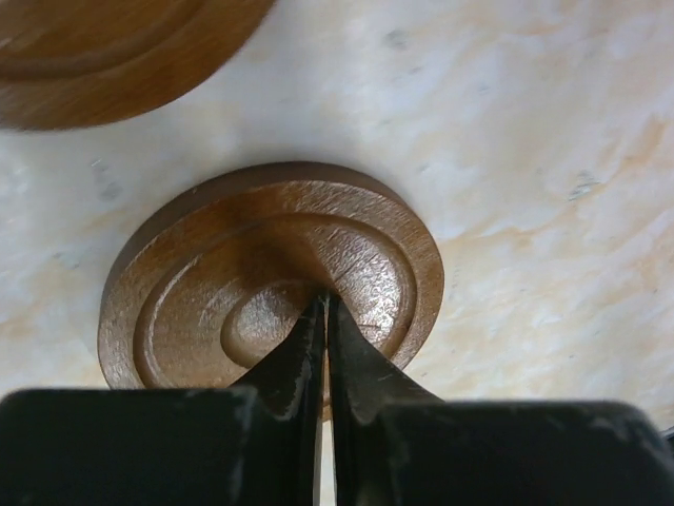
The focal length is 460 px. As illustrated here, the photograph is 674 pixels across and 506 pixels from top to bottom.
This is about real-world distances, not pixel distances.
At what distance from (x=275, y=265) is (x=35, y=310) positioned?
6.7cm

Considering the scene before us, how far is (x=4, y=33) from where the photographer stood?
79mm

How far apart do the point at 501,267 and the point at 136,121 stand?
137mm

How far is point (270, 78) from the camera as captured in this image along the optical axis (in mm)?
107

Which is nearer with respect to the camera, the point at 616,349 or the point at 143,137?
the point at 143,137

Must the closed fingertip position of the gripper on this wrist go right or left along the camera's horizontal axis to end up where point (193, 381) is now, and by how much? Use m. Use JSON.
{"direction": "left", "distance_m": 0.043}

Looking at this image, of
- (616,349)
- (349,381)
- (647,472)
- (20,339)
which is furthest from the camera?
(616,349)

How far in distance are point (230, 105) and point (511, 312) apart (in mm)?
147

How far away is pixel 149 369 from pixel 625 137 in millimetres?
174

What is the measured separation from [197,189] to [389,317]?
0.252ft

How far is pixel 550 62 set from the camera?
13.0 cm

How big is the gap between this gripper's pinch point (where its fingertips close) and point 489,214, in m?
0.065

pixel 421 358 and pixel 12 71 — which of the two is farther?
pixel 421 358

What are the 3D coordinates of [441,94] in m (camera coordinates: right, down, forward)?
(0.029, -0.043, 0.124)

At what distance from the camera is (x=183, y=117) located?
0.106 m

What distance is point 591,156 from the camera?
0.157m

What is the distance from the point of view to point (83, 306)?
12.6cm

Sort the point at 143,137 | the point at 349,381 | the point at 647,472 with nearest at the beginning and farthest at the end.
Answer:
the point at 647,472, the point at 349,381, the point at 143,137

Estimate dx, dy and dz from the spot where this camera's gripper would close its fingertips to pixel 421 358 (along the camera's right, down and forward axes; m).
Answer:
(0.040, 0.026, 0.046)

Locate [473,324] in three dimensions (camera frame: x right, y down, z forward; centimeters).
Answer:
(5.7, 3.0, 19.2)

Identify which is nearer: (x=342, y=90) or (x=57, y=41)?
(x=57, y=41)

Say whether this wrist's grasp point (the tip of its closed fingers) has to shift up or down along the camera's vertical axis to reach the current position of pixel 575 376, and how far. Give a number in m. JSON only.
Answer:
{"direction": "down", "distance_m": 0.049}

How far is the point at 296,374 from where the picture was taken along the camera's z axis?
87 millimetres

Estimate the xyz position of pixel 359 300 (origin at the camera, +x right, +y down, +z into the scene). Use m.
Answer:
(0.007, 0.015, 0.148)

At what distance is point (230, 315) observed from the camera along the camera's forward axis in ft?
0.446

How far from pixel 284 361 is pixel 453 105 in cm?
8.4

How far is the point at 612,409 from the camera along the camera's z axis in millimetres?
35
